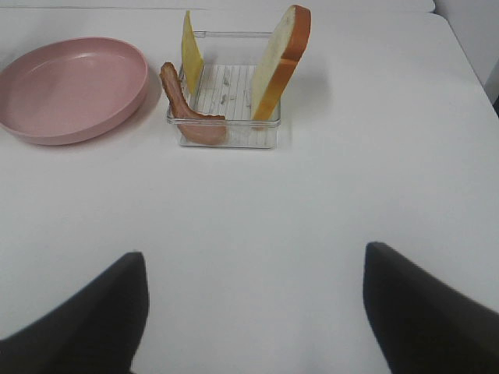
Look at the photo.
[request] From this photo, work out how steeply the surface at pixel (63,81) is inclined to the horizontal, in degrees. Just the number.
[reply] 1
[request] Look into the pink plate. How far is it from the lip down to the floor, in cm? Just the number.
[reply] 2
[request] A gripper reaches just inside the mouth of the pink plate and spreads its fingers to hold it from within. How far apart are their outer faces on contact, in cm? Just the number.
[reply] 20
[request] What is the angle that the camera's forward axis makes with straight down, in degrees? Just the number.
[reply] 37
